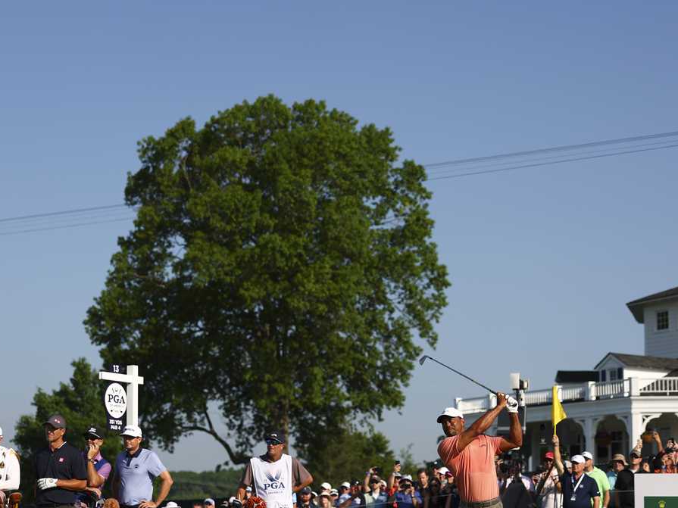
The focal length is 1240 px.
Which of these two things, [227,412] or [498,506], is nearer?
[498,506]

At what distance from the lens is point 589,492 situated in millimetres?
15318

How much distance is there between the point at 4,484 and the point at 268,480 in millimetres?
2560

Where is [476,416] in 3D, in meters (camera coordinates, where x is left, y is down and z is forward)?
(-6.50, 7.72, 58.45)

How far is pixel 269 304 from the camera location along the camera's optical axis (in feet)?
152

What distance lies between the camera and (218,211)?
4622 cm

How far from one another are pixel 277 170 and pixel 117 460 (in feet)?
114

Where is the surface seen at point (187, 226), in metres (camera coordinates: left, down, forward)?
(5.89, -1.06, 48.25)

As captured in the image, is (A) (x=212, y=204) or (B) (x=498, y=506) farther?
(A) (x=212, y=204)

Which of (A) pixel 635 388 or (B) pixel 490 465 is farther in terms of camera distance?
(A) pixel 635 388

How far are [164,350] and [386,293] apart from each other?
889 cm

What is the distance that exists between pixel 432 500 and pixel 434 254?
28180 millimetres

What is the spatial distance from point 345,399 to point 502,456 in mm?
22692

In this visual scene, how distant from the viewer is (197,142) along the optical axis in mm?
49656

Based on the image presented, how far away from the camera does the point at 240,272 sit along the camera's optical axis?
148 ft

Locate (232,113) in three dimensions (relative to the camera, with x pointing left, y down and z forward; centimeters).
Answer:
(421, -557, 4924)

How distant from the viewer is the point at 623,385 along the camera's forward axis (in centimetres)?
5327

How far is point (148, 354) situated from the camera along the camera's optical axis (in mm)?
46598

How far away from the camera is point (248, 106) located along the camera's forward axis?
49605 mm

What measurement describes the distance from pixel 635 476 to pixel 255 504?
7.80m

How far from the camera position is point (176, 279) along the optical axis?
4742cm

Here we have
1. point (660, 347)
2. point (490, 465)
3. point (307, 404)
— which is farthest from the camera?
point (660, 347)

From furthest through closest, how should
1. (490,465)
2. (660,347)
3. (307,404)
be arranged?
1. (660,347)
2. (307,404)
3. (490,465)
